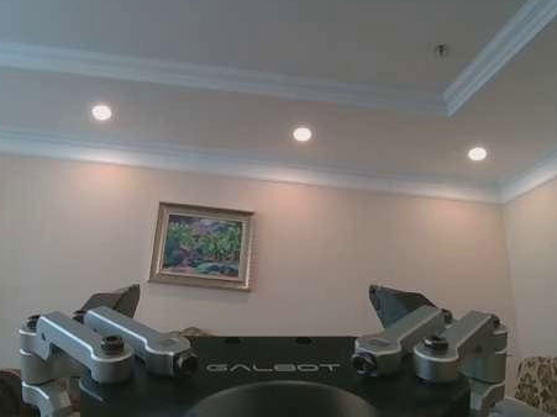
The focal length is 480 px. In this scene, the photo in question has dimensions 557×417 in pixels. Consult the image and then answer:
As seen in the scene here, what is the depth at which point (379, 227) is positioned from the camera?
421.6 centimetres

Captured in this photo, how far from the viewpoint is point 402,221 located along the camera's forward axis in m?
4.278

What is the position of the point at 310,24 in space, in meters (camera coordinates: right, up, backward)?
(0.183, 1.068, -2.760)

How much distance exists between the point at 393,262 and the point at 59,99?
2932 millimetres

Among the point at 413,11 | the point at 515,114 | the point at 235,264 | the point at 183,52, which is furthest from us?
the point at 235,264

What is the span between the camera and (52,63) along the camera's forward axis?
301.3 centimetres

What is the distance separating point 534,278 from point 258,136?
8.064ft

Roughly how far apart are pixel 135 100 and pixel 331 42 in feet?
4.756

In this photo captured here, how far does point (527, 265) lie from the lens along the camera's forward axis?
4.115m

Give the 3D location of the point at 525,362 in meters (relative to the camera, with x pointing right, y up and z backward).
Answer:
(1.299, -0.811, -2.717)

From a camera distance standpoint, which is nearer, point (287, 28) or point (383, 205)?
point (287, 28)

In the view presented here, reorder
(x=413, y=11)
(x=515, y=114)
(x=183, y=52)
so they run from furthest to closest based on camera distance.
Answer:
(x=515, y=114)
(x=183, y=52)
(x=413, y=11)

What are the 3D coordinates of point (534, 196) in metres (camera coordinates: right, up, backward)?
(2.081, 0.103, -4.142)

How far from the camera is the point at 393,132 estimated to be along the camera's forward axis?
12.236 ft

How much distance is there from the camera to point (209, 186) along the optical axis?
405.2cm

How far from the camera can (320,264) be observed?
4013mm

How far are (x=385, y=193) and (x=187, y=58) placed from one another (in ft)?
7.051

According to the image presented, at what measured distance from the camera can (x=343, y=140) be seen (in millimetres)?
3862

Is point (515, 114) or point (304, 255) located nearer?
point (515, 114)

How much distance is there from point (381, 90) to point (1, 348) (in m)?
3.268

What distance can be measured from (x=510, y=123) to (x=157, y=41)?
2.520 metres

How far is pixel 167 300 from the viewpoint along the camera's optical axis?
3.694 meters

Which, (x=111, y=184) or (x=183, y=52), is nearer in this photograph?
(x=183, y=52)
